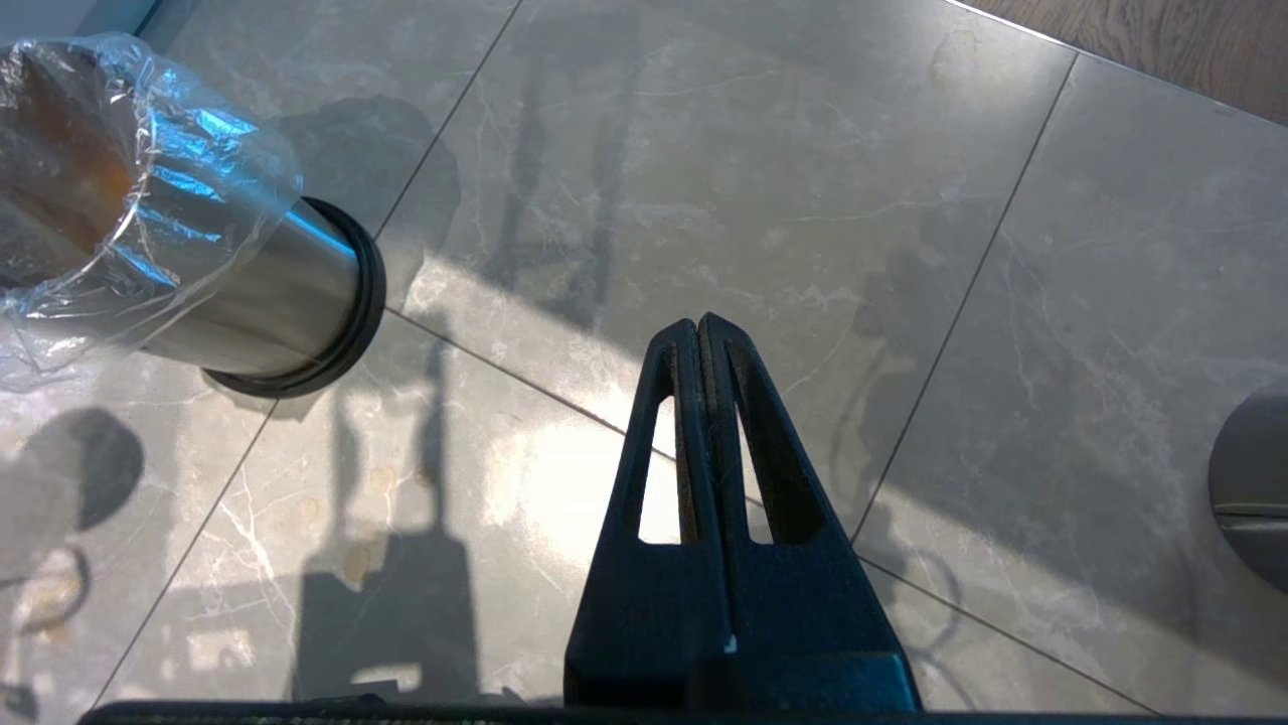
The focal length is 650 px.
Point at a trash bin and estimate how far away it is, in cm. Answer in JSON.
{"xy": [172, 255], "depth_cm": 42.5}
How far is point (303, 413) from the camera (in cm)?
67.6
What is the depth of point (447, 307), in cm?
68.4
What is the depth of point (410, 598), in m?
0.635
